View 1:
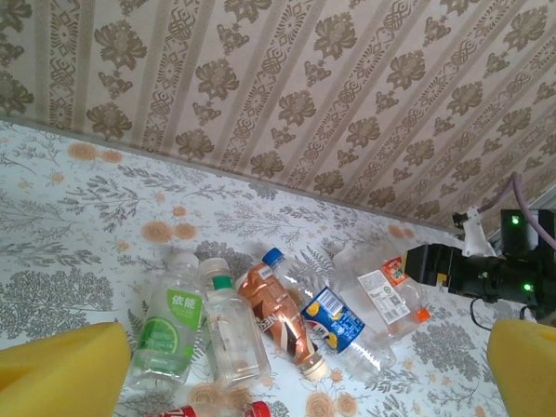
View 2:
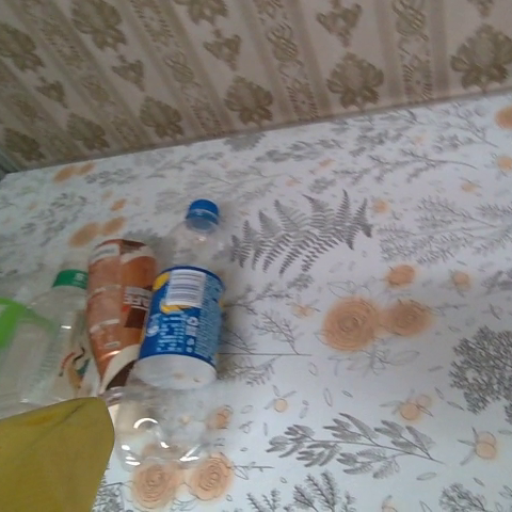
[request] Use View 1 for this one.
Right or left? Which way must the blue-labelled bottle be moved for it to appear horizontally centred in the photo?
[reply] Left
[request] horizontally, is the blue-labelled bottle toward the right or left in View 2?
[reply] Left
